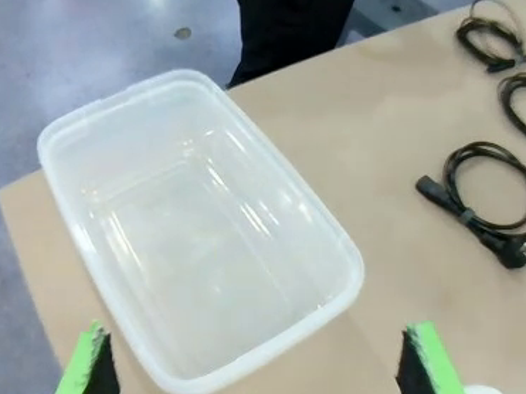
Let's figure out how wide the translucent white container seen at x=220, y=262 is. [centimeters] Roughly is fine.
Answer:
About 21 centimeters across.
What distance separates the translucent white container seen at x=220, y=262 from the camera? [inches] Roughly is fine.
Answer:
The translucent white container seen at x=220, y=262 sits about 22 inches away.
